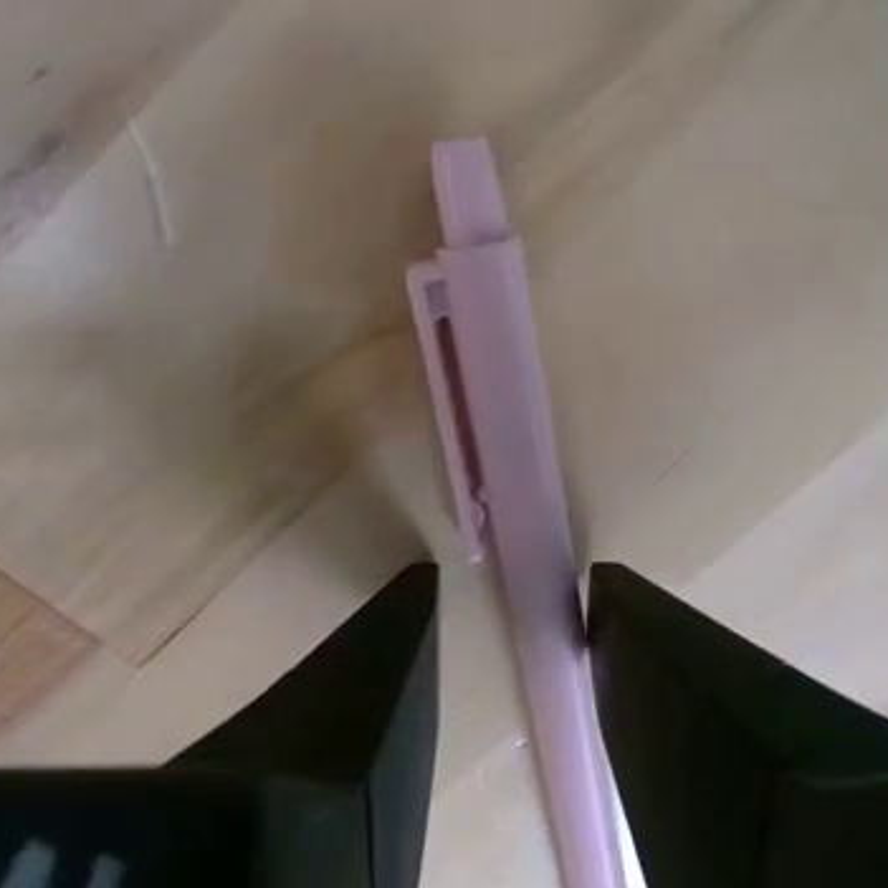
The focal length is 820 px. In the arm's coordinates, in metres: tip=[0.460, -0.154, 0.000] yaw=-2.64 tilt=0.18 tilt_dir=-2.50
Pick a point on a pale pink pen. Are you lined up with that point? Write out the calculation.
Pale pink pen: pixel (504, 433)
Where the gripper would land: (518, 582)
Offset right in the image ~ -0.002 m
Offset up in the image ~ 0.022 m
Image right, in the arm's axes = (cos(yaw), sin(yaw)) = (cos(-2.64), sin(-2.64)) = (-0.877, -0.481)
Image up, in the arm's axes = (-sin(yaw), cos(yaw)) = (0.481, -0.877)
Move = offset right * image right + offset up * image up = -0.002 * (-0.877, -0.481) + 0.022 * (0.481, -0.877) = (0.012, -0.018) m
Goal = tip + move = (0.460, -0.154) + (0.012, -0.018) = (0.472, -0.172) m
Length of the move = sqrt(0.012**2 + (-0.018)**2) = 0.022 m
Lined up (within 0.02 m)? 0.022 >= 0.02, so no
